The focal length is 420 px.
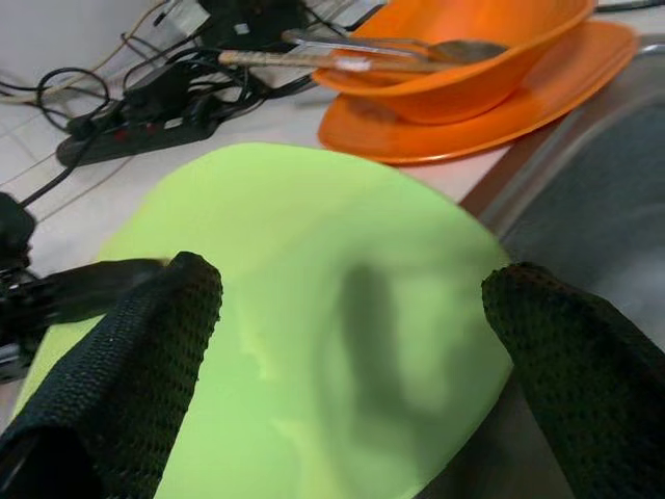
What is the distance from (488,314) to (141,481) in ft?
0.252

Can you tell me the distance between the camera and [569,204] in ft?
0.865

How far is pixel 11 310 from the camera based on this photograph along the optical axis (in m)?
0.220

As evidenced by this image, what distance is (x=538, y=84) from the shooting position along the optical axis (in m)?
0.287

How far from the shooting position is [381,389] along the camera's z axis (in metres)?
0.139

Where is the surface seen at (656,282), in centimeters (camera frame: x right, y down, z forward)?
(25.9, 2.8, 32.8)

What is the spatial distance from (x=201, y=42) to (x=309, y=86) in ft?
0.783

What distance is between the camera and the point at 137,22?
0.628 m

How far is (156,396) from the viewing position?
66mm

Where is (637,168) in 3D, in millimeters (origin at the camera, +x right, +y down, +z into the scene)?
(205, -52, 275)

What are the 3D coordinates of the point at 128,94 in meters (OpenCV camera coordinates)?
(-0.222, -0.168, 0.456)

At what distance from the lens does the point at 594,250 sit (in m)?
0.301

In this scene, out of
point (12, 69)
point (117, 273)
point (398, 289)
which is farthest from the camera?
point (12, 69)

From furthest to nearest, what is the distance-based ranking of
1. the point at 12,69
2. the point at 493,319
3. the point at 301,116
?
the point at 12,69 > the point at 301,116 > the point at 493,319

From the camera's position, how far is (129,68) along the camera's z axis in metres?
0.643

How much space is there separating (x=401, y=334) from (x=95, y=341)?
105 millimetres

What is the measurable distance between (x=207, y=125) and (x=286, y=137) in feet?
0.414

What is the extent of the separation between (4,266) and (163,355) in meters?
0.246

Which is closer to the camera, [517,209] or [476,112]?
[517,209]

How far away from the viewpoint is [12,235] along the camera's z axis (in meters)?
0.250

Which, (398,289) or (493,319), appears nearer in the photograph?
(493,319)

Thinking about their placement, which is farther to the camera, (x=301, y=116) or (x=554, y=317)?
(x=301, y=116)

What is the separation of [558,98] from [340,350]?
226mm
